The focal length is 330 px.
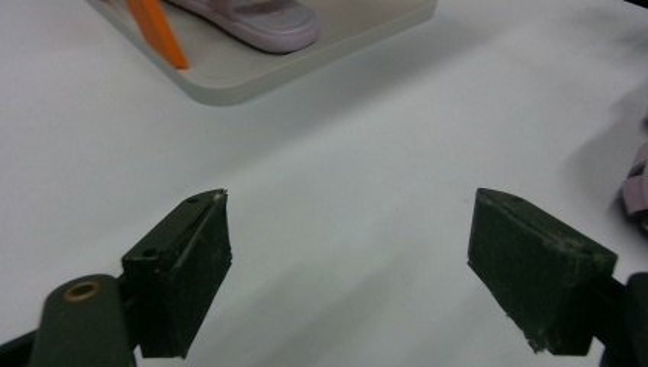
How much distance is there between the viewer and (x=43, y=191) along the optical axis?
5.67 inches

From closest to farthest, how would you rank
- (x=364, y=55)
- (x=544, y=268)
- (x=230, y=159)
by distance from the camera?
(x=544, y=268) < (x=230, y=159) < (x=364, y=55)

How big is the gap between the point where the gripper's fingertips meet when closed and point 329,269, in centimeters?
3.6

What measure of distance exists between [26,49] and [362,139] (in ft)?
0.714

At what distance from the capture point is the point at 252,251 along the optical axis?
137 mm

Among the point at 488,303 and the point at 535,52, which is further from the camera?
the point at 535,52

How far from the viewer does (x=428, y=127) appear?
7.85 inches

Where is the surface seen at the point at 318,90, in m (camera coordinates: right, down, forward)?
(-0.004, -0.059, 0.211)

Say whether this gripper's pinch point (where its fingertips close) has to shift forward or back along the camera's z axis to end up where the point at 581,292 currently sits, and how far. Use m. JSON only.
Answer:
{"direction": "back", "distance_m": 0.051}

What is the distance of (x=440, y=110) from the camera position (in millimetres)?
211

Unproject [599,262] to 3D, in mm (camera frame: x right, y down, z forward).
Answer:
(51, 15, 61)

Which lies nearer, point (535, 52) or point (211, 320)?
point (211, 320)

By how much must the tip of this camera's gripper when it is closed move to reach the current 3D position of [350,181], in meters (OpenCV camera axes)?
(0.004, -0.009, 0.053)

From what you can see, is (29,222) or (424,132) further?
(424,132)

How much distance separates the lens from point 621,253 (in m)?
0.156

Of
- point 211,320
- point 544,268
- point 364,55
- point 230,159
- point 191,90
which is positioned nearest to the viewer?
point 544,268

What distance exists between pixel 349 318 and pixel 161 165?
112mm

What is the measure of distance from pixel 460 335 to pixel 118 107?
201 mm

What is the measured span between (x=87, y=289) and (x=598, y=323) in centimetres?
9.8

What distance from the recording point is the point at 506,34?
29.2 centimetres

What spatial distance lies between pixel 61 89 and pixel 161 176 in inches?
3.66

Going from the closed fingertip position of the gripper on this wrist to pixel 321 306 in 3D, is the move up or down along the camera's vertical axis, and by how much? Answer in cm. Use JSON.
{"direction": "down", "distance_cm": 3.9}

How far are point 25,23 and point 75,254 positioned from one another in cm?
19.8

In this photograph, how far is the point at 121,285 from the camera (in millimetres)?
64

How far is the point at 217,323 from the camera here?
0.118m

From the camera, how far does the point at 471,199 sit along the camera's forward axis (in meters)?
0.167

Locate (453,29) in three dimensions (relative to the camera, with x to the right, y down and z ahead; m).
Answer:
(0.112, -0.134, 0.287)
